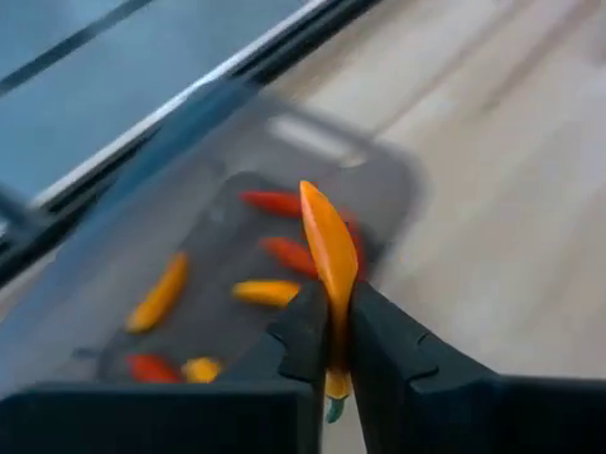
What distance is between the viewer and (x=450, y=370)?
0.06 metres

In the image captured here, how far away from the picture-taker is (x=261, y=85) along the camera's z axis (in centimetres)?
32.9

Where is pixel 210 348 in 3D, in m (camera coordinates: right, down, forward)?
(-0.057, 0.075, 0.250)

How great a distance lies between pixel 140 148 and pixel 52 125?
4.561 ft

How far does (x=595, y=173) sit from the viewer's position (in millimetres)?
289

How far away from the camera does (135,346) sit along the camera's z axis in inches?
9.90

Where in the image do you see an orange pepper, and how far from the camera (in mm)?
(330, 254), 104 mm

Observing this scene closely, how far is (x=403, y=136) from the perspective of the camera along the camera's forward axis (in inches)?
12.08

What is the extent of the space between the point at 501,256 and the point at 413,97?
13.9 cm

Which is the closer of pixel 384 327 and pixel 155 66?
pixel 384 327

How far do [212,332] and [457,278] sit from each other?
16.0 cm

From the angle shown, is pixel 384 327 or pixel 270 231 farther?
pixel 270 231

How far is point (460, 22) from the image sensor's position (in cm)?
35.1

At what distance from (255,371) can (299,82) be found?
0.30 m

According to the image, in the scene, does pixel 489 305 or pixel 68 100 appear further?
pixel 68 100

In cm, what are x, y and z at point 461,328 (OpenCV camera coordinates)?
(9.7, 6.2, 25.1)

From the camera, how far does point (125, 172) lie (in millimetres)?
295

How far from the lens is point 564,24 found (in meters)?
0.35
